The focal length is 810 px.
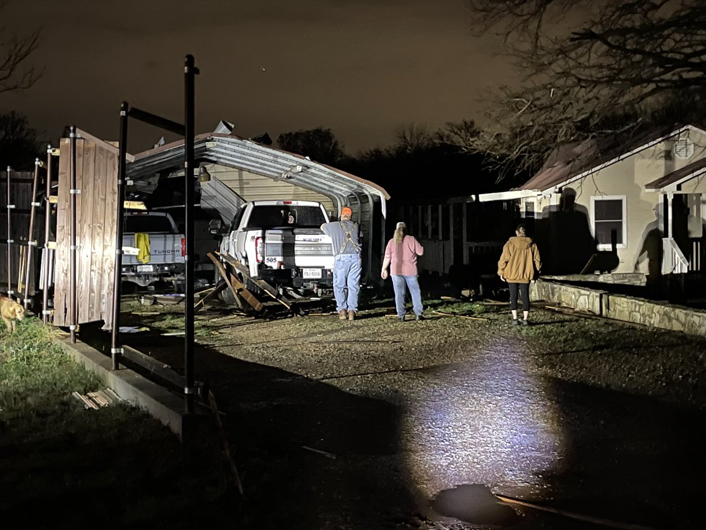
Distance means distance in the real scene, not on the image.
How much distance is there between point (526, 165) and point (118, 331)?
12.1 metres

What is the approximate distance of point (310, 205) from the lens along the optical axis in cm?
1752

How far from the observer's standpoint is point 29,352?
980cm

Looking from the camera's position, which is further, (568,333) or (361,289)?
(361,289)

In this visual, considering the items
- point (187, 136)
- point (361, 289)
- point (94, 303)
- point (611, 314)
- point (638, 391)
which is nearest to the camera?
point (187, 136)

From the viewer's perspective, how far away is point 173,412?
6066 mm

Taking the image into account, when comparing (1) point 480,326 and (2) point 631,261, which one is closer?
(1) point 480,326

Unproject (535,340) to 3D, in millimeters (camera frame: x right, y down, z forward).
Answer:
(2483, 1023, 11055)

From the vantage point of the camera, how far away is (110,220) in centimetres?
938

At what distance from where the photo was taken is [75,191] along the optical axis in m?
9.34

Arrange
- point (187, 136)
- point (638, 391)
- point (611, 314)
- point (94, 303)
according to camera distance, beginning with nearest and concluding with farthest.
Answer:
point (187, 136) < point (638, 391) < point (94, 303) < point (611, 314)

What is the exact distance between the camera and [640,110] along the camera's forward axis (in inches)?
659

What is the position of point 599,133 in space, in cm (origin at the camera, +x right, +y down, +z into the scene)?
(553, -295, 1817)

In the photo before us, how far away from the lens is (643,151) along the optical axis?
20.9m

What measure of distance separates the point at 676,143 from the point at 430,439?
17.3 m

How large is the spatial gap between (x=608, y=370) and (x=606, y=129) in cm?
1343

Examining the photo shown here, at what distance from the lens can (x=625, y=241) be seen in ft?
69.3

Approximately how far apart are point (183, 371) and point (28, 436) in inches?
122

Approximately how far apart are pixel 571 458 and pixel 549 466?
0.86ft

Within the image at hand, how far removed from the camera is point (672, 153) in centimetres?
2109

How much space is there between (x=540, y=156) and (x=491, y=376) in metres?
11.0

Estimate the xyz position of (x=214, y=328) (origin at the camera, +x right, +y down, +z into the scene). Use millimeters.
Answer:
(-2226, 1016, 13023)

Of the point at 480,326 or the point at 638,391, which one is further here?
the point at 480,326
